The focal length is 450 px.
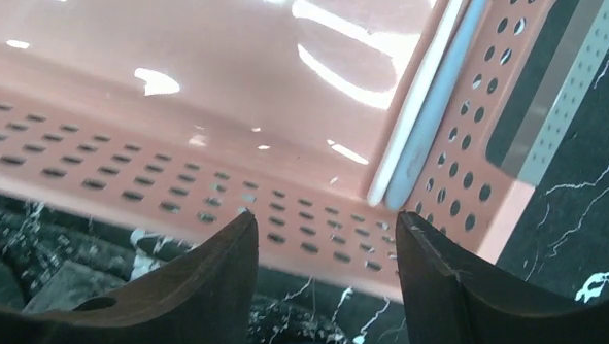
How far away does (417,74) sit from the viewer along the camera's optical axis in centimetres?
23.6

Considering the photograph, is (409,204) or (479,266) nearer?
(479,266)

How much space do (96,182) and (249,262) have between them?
0.286 feet

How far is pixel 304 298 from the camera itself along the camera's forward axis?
280mm

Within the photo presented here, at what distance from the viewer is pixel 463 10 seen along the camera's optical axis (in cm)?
22.7

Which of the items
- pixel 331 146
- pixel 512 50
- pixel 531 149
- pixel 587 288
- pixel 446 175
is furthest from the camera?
pixel 587 288

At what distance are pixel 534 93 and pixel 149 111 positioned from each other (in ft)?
0.606

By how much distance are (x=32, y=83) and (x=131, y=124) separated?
0.050m

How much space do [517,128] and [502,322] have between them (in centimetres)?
14.7

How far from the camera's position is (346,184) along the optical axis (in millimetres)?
256

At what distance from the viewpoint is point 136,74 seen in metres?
0.230

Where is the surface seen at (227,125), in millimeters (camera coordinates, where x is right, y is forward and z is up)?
(-41, 241, 25)

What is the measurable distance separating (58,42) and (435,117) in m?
0.196

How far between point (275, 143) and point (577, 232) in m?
0.202

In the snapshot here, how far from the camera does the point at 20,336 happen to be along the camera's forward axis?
41 millimetres

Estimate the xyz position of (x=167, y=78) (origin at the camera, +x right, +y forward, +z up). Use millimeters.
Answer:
(-70, 232, 48)

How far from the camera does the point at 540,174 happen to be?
0.172 m

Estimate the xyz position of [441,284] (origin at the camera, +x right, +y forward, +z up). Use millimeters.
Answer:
(26, 83, -21)

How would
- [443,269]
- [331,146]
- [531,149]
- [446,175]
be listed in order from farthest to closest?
[331,146]
[446,175]
[531,149]
[443,269]

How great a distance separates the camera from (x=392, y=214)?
255 mm

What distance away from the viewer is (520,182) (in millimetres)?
173

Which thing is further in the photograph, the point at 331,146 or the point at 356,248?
the point at 331,146
